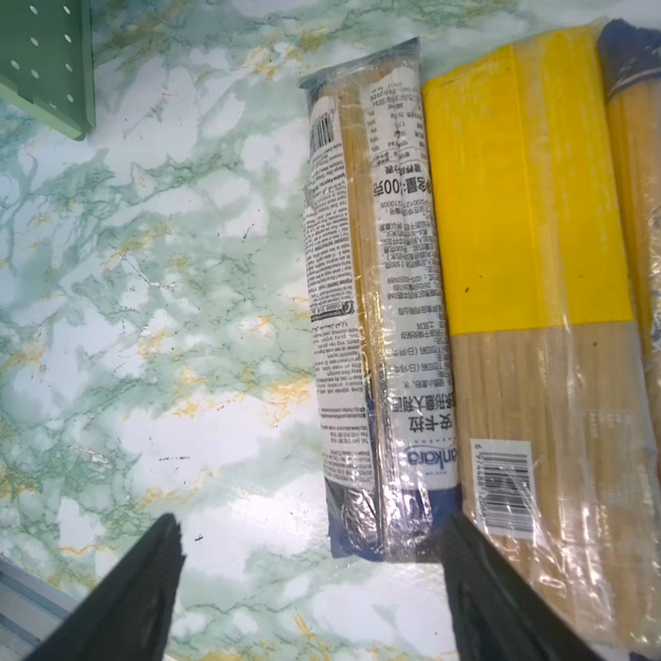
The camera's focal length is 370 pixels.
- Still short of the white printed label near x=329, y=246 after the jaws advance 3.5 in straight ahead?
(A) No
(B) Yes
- B
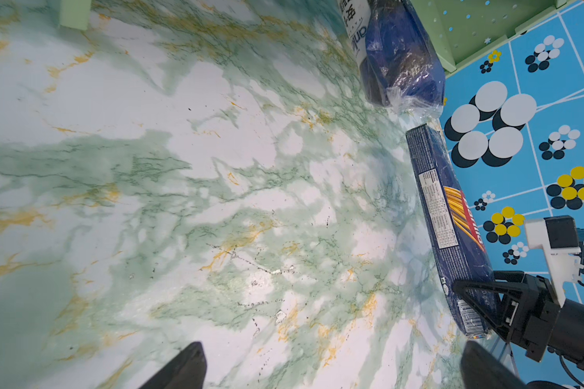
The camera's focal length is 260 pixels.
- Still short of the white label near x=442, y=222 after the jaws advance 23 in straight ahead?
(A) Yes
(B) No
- B
